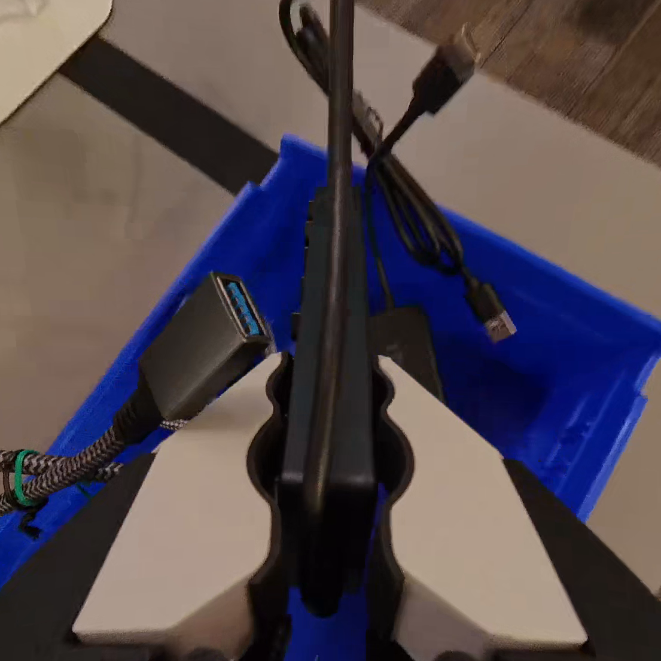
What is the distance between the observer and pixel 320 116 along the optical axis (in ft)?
1.31

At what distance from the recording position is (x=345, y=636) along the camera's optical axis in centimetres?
26.3

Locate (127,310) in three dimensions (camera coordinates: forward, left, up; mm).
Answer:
(352, 146, 11)

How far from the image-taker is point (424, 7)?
1427mm

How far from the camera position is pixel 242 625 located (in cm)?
6.4

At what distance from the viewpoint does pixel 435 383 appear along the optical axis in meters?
0.28

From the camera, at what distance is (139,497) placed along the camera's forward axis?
7.9 centimetres

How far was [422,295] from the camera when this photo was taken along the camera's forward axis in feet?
1.00

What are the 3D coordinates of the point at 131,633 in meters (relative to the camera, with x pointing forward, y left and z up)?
(0.057, 0.026, -0.040)

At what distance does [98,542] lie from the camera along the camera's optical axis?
7.1 centimetres

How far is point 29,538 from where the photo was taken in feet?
0.71
